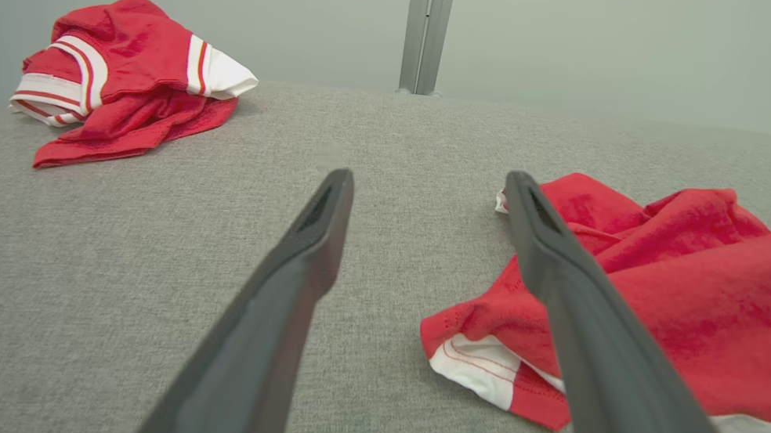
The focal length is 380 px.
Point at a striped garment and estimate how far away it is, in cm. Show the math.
Pixel: (128, 73)
Edge pixels: (23, 112), (210, 46)
Span in pixels = sqrt((210 - 23)^2 + (112 - 46)^2) = 198 px
True span ≈ 15.3 cm
Distance from the camera = focal length * true span / span in pixels = 380 * 15.3 / 198 = 29.4 cm
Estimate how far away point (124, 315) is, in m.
0.18
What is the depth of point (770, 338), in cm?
19.1
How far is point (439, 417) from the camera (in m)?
0.17
